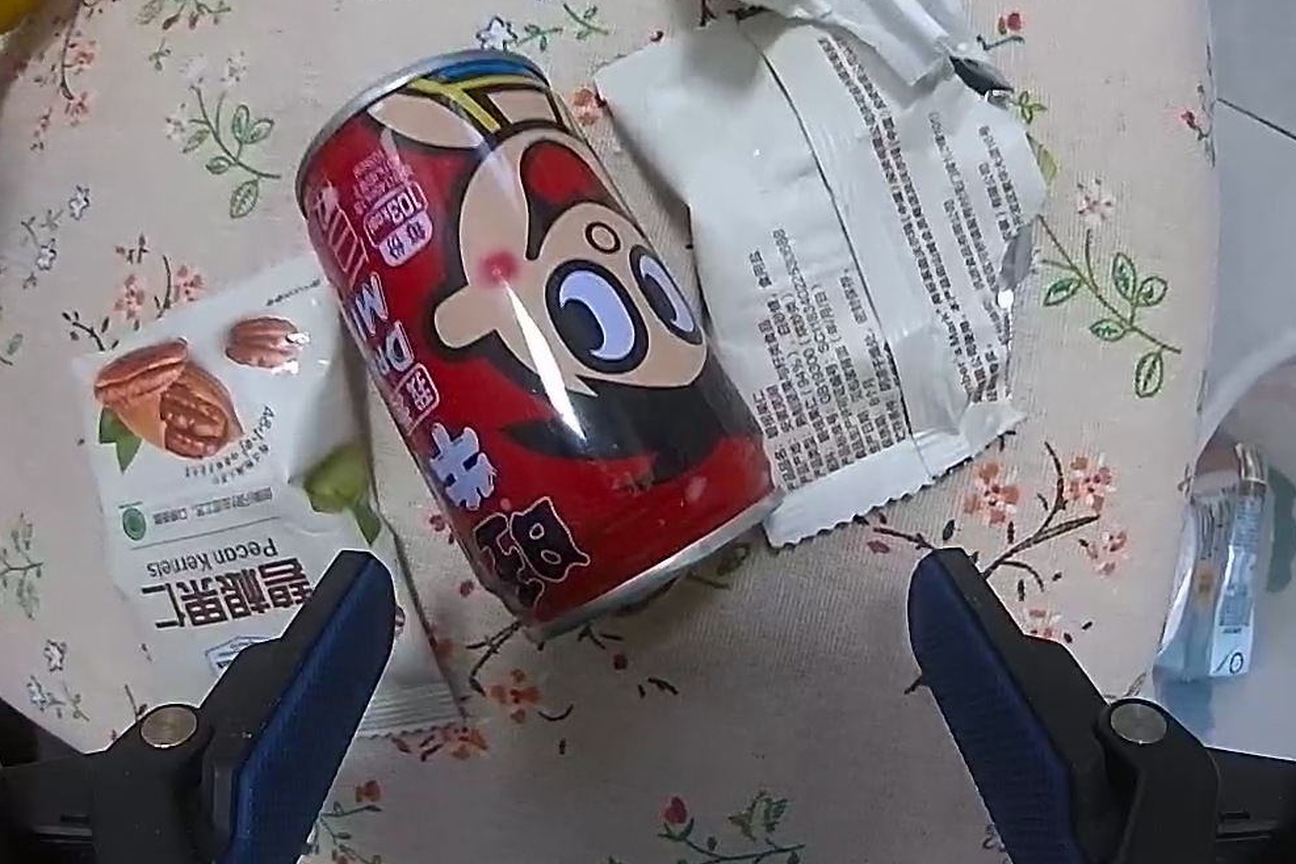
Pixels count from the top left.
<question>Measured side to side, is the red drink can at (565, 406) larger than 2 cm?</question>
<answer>Yes</answer>
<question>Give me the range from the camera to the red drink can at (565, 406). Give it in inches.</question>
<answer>4 in</answer>
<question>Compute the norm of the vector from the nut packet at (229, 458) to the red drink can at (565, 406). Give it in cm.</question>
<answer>8 cm</answer>
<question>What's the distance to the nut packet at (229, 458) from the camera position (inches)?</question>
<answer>5 in</answer>
